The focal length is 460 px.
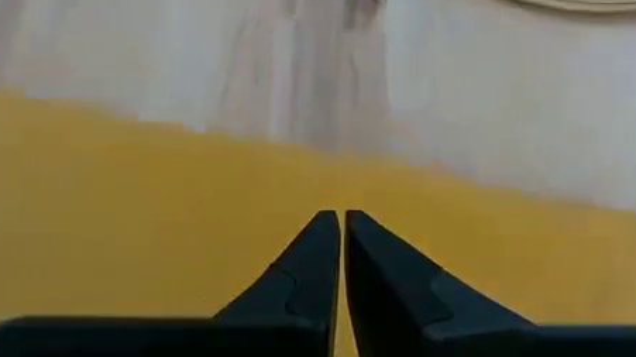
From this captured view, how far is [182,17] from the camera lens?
0.174m

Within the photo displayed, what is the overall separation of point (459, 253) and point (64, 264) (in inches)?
5.20

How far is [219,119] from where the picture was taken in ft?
0.549

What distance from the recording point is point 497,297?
168 mm

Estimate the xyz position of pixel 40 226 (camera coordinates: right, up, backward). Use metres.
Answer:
(-0.083, -0.014, -0.134)

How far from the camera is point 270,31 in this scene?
0.592 feet

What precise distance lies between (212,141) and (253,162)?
0.017 metres

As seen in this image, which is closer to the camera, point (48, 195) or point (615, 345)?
point (615, 345)

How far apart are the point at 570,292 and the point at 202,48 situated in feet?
0.547

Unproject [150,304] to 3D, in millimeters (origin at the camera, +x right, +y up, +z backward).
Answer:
(-50, -38, -137)

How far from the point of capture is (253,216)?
0.493 feet

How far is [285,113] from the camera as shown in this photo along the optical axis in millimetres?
174

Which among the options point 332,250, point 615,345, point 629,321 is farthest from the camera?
point 629,321

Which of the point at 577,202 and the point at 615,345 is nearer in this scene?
the point at 615,345

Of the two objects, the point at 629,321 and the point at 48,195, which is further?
the point at 629,321

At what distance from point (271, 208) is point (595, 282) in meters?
0.128

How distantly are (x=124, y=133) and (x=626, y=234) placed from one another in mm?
199

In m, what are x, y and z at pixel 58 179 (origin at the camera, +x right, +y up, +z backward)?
(-0.081, 0.000, -0.138)

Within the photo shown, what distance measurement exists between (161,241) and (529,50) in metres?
0.176

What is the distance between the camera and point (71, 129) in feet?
0.473

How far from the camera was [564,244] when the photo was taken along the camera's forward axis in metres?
0.182

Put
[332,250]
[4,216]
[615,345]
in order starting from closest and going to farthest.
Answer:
[615,345], [332,250], [4,216]

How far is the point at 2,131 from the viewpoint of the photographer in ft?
0.459
